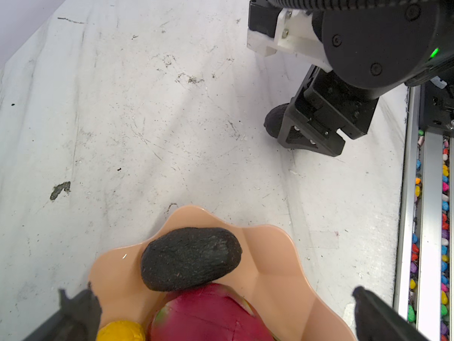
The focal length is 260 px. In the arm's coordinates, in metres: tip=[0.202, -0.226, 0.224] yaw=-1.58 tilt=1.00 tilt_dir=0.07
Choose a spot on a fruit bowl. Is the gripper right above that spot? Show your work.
Fruit bowl: at (268, 279)
Going straight down, the gripper lands at: (245, 315)
Offset right in the picture ≈ 0.023 m
Offset up in the picture ≈ 0.030 m
Picture right, in the arm's axes = (cos(yaw), sin(yaw)) = (cos(-1.58), sin(-1.58)) = (-0.009, -1.000)
Picture up, in the arm's axes = (-sin(yaw), cos(yaw)) = (1.000, -0.009)
Move = offset right · picture right + offset up · picture up = 0.023 · (-0.009, -1.000) + 0.030 · (1.000, -0.009) = (0.030, -0.023) m
Goal = tip + move = (0.202, -0.226) + (0.030, -0.023) = (0.232, -0.249) m
Length of the move = √(0.030² + (-0.023)²) = 0.038 m
Lined up (within 0.02 m)? 0.038 ≥ 0.02, so no
